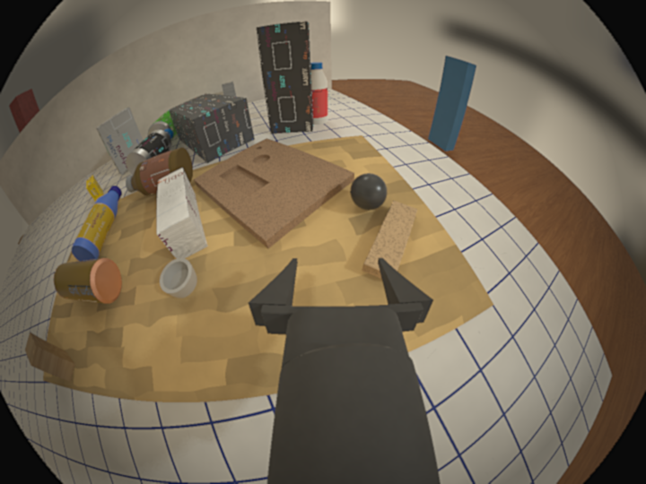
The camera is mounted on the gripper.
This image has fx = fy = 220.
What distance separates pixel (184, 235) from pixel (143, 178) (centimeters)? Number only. 17.7
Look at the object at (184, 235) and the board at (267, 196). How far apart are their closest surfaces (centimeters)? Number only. 1.2
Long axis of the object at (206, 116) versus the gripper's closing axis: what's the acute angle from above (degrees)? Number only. 44
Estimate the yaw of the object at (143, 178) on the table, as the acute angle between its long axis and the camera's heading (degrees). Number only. 80
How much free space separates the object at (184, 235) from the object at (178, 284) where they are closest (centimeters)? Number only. 1.1
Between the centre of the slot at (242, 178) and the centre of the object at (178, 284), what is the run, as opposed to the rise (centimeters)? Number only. 15.9
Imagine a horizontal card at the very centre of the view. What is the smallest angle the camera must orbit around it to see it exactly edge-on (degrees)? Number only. 52
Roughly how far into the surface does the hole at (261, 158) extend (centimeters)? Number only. 0.6
